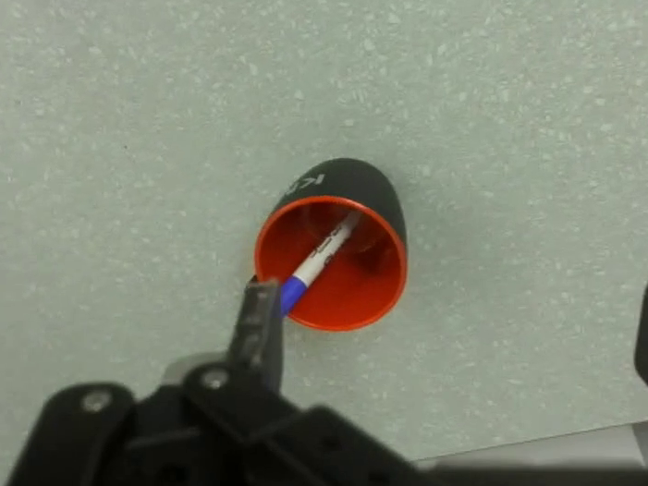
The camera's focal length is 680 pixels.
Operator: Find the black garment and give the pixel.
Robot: I can't find the black garment in this picture.
Operator: Give the depth of the surface at 136,270 relative to the camera.
Robot: about 52.2 cm
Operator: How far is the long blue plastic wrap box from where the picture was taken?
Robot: The camera can't see the long blue plastic wrap box from here.
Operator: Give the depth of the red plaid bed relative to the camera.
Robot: The camera can't see the red plaid bed from here.
